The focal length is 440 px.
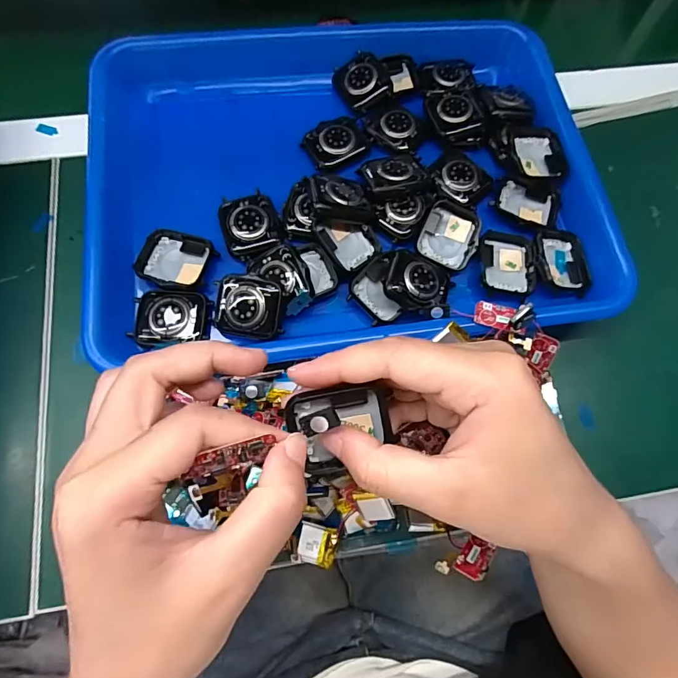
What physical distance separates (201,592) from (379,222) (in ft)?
0.743

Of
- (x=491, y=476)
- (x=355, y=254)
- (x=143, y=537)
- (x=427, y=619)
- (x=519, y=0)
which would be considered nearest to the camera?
(x=143, y=537)

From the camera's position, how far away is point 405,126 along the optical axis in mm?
307

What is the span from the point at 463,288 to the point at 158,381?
0.200 meters

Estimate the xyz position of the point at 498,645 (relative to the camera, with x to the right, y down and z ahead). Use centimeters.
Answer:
(12.8, 24.4, 35.6)

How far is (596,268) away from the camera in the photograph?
282 mm

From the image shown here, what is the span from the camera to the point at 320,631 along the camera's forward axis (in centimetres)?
35.7

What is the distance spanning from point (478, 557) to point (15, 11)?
1.780 metres

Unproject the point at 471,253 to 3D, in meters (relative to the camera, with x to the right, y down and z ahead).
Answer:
(0.088, -0.057, 0.286)

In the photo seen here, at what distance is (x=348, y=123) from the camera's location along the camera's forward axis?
308mm

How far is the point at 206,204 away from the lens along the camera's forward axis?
0.288 m

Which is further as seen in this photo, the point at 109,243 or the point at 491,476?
the point at 109,243

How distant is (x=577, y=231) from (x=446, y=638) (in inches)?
12.89

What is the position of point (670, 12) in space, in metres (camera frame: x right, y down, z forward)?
(0.604, -0.594, 0.774)

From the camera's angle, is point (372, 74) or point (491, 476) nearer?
point (491, 476)

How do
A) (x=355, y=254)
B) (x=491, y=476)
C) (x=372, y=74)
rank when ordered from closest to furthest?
(x=491, y=476), (x=355, y=254), (x=372, y=74)

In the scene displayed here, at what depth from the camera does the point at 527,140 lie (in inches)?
12.17

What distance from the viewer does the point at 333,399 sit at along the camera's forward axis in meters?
0.185

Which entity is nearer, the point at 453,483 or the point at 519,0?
the point at 453,483

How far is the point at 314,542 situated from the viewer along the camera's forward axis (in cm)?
23.5

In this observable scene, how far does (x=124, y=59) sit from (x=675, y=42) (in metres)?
1.090

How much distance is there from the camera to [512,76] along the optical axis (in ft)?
1.101

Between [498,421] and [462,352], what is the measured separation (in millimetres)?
27
